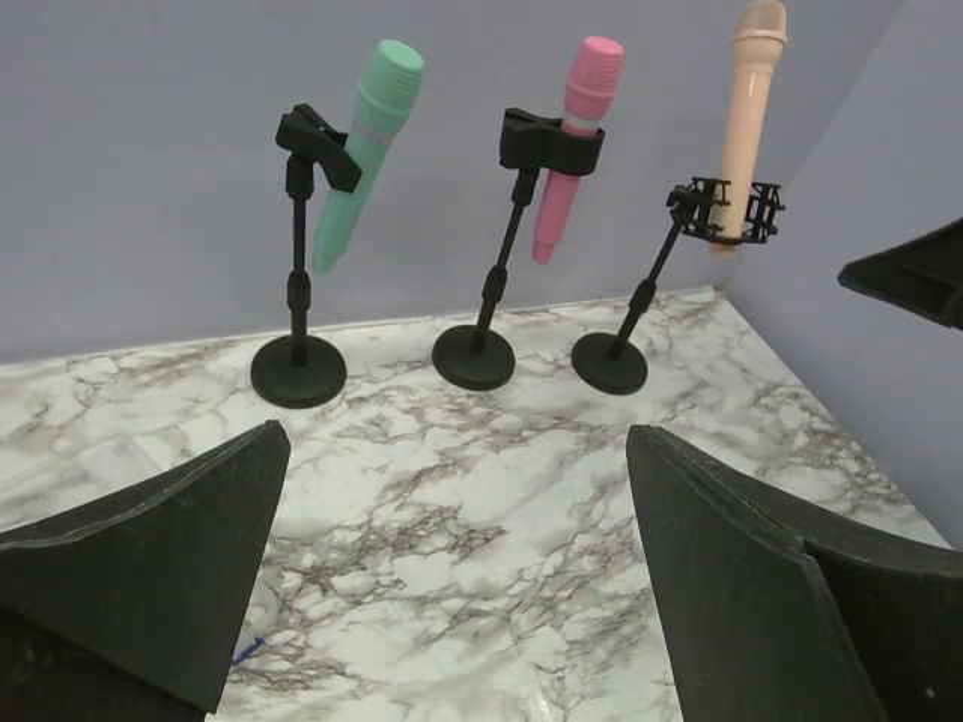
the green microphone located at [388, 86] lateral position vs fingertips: Left 6.5 centimeters
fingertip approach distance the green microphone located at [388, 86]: 35.8 centimeters
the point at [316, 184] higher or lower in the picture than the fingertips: Higher
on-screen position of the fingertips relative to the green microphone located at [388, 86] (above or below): Below
